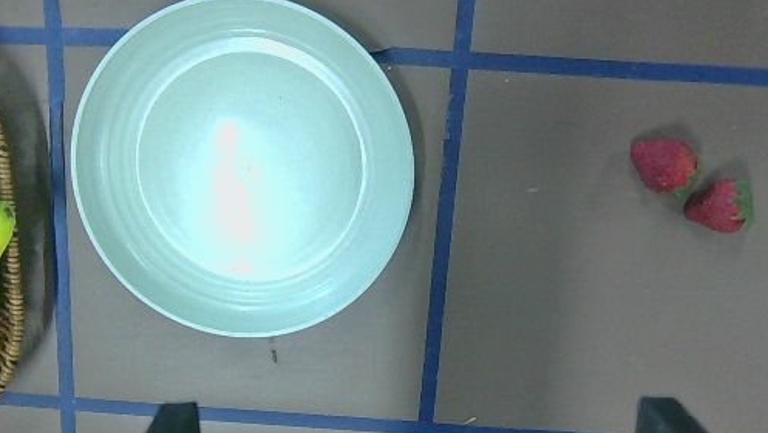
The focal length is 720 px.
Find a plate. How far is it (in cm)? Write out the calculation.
Location: (244, 156)
Edge pixels: (71, 164), (413, 164)
Apparent size = 413 - 71 = 342 px
Real size ~ 19.6 cm
Distance from the camera = focal length * real size / apparent size = 720 * 19.6 / 342 = 41.3 cm
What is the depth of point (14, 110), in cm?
43.4
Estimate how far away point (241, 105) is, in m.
0.422
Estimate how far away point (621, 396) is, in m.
0.469
